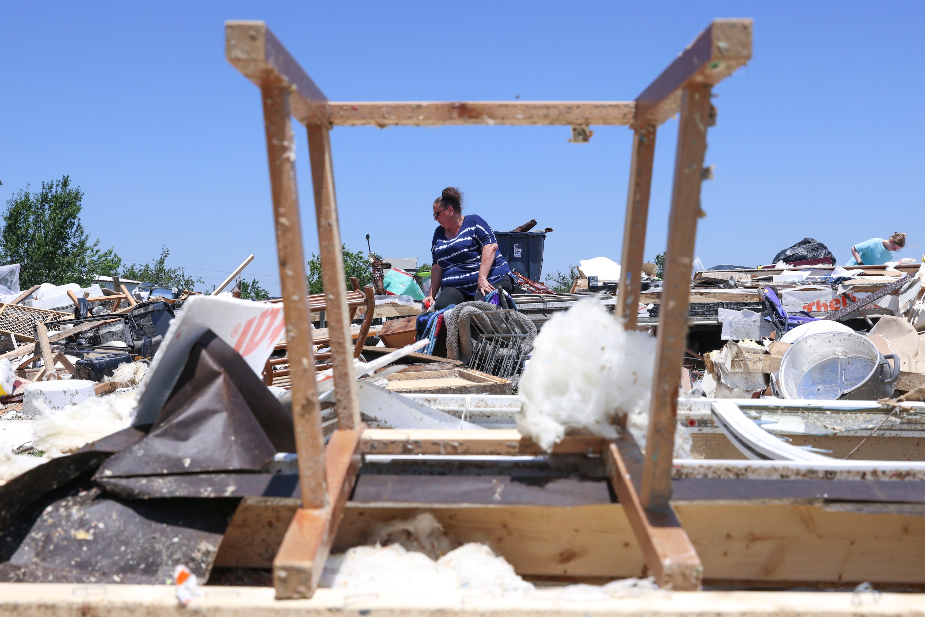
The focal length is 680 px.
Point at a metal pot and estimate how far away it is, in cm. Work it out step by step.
Pixel: (836, 369)
Endpoints: (780, 368), (898, 369)
Span in pixels = √((898 − 780)² + (369 − 368)²) = 118 px
Real span ≈ 43.0 cm
Depth = focal length × real span ÷ span in pixels = 680 × 43.0 ÷ 118 = 247.8 cm
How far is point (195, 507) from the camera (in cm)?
110.3
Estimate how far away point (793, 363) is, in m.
2.56
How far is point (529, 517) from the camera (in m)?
1.19
